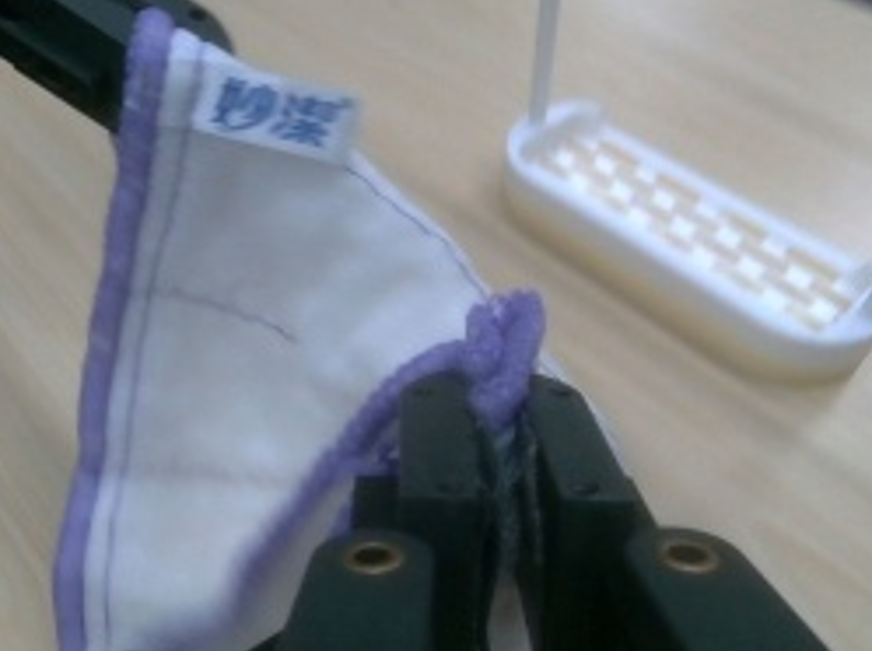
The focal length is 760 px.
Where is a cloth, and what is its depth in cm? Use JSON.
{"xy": [292, 295], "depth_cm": 14.2}
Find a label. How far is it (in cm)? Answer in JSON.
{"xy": [281, 113], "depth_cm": 13.6}
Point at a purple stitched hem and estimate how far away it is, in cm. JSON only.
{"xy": [152, 22], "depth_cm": 13.0}
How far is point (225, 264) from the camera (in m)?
0.145
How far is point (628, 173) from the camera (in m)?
0.332
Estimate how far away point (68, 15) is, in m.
0.144
